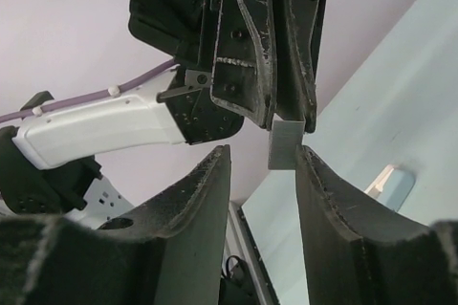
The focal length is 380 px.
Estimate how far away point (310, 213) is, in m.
0.097
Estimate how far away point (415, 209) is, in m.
0.494
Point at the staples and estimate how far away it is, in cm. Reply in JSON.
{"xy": [286, 145], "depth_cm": 15.1}
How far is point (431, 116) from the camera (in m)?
0.581
